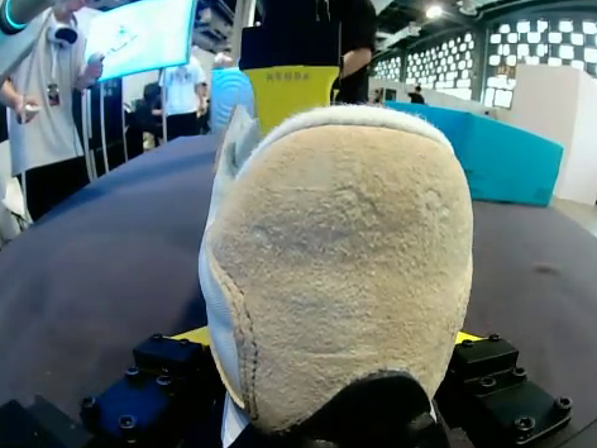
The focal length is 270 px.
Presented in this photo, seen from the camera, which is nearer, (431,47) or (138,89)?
(138,89)

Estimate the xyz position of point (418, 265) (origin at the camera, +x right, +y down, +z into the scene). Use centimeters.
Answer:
(2.7, 0.9, 5.6)

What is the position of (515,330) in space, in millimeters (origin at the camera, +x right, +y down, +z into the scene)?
(149, 76, 129)

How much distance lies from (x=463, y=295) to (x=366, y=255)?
0.033 m

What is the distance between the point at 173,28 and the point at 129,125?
176.9cm

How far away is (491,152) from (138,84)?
394.4 cm

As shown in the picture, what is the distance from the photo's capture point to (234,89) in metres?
2.825

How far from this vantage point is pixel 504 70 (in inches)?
158.77

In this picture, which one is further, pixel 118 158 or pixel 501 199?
pixel 118 158

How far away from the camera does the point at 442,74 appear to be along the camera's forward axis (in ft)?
18.796

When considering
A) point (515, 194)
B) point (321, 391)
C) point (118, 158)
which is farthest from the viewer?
point (118, 158)

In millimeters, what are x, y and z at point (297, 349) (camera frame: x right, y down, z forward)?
(-1, 29, 57)

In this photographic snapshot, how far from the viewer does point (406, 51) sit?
6254 mm

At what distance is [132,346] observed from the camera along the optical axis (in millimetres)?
123

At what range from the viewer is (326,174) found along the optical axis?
0.184 feet

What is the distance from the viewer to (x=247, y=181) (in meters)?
0.063

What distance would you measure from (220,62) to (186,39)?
1.447 meters

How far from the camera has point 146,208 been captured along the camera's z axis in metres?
0.296

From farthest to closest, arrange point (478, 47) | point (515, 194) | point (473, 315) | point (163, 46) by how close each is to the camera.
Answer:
point (478, 47), point (163, 46), point (515, 194), point (473, 315)

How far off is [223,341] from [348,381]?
0.115ft

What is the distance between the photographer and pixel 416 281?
0.056 meters

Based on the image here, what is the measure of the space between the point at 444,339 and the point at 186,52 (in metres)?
2.123

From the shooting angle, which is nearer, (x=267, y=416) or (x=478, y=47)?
(x=267, y=416)
